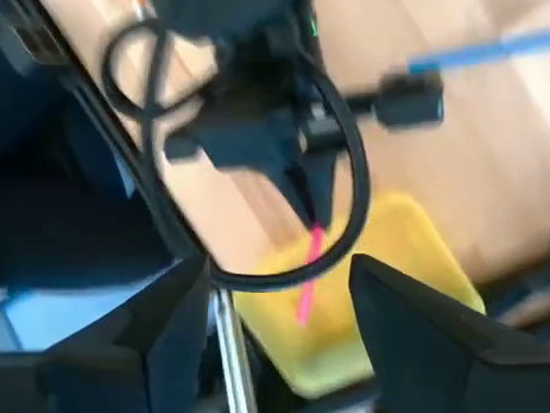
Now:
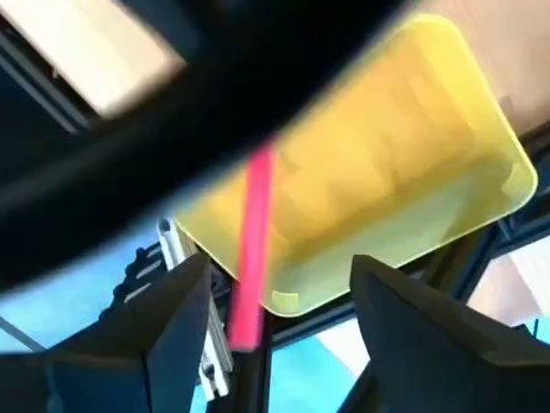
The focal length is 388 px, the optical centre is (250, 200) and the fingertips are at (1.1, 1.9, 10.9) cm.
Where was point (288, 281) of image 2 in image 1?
[310, 361]
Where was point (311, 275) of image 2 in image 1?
[329, 361]
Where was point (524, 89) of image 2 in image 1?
[489, 239]
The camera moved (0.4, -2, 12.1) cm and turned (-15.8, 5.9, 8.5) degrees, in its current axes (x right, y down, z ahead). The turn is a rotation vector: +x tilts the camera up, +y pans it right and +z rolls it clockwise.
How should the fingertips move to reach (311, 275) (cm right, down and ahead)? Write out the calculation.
In image 1: (329, 361)
Lens distortion: small
With the camera's turn undone = (329, 361) rotated by (15.8, -5.9, -8.5) degrees = (298, 235)
Disparity in y = 235 - 275 = -40 px
Pixels from centre = 235 - 200 = 35 px
Depth = (focal length * move down - pixels from centre * move ahead) / disparity = (388 * (-2) - 35 * 12.1) / (-40) = (-776 - 423.5) / (-40) = -1199.5 / (-40) = 30.0 cm
Right of the camera = (x - centre x) * depth / focal length = (311 - 250) * 30.0 / 388 = 4.7 cm
Down from the camera = (y - centre y) * depth / focal length = (275 - 200) * 30.0 / 388 = 5.8 cm
From the fingertips = (right, down, depth) - fingertips = (4.7, 5.8, 30.0) - (1.1, 1.9, 10.9) = (3.6, 3.9, 19.1) cm
Between the fingers? no
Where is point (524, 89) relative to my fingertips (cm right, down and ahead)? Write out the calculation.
In image 1: (489, 239)
Lens distortion: small
With the camera's turn undone = (489, 239) rotated by (15.8, -5.9, -8.5) degrees = (437, 100)
Disparity in x = 437 - 524 = -87 px
Pixels from centre = 437 - 250 = 187 px
Depth = (focal length * move right - pixels from centre * move ahead) / disparity = (388 * 0.4 - 187 * 12.1) / (-87) = (155.2 - 2262.7) / (-87) = -2107.5 / (-87) = 24.2 cm
Right of the camera ~ 17.4 cm
Down from the camera ~ -6.9 cm
From the fingertips = (right, down, depth) - fingertips = (17.4, -6.9, 24.2) - (1.1, 1.9, 10.9) = (16.3, -8.8, 13.3) cm
Between the fingers? no
